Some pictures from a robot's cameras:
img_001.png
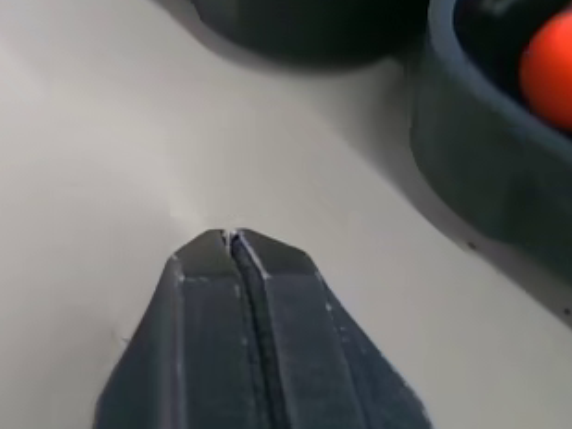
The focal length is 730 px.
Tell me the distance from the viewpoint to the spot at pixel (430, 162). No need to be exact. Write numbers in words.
one hundred twenty-six millimetres
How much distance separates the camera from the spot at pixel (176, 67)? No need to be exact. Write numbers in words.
one hundred fifty-three millimetres
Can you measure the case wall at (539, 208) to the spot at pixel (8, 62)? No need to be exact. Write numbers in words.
one hundred seven millimetres
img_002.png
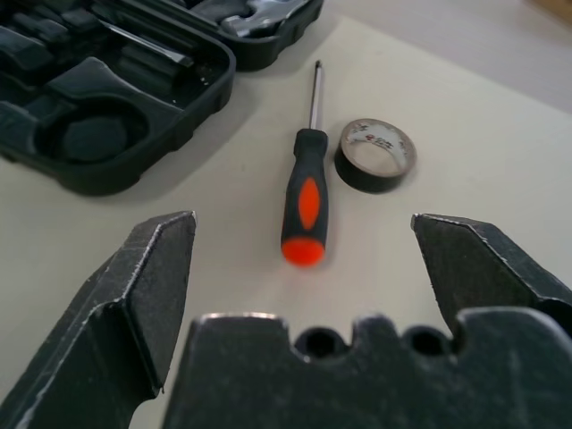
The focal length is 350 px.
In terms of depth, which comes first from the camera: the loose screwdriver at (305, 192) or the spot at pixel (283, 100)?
the loose screwdriver at (305, 192)
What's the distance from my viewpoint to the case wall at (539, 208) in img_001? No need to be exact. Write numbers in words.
one hundred twelve millimetres
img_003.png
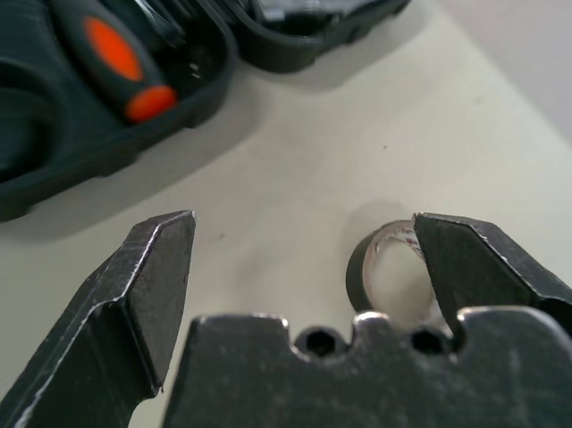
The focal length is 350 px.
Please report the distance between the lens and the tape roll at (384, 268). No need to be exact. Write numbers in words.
one hundred eighty-one millimetres
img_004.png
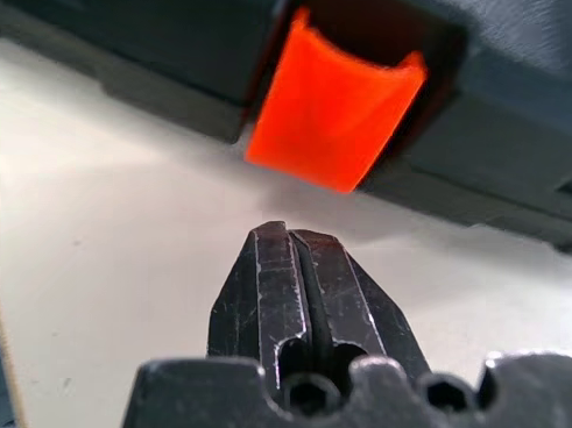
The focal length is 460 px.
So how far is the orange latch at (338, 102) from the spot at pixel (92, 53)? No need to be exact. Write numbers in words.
sixty-three millimetres
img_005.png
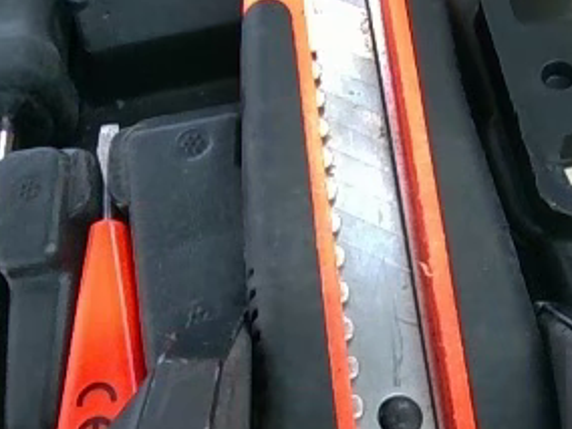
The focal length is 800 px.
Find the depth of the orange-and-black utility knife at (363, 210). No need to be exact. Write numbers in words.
one hundred two millimetres
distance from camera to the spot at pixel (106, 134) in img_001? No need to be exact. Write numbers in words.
one hundred thirty-eight millimetres
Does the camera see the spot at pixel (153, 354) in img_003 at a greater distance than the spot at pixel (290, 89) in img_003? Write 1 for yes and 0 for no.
0
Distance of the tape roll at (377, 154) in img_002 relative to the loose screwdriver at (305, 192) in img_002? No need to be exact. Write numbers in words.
sixty-nine millimetres
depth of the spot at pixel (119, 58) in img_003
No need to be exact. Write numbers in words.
one hundred fifty-eight millimetres
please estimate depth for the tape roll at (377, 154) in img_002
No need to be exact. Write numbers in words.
two hundred thirty-six millimetres
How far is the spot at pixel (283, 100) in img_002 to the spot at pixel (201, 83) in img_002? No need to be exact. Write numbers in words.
sixty-one millimetres
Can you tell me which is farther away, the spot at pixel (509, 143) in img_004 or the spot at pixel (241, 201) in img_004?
the spot at pixel (241, 201) in img_004
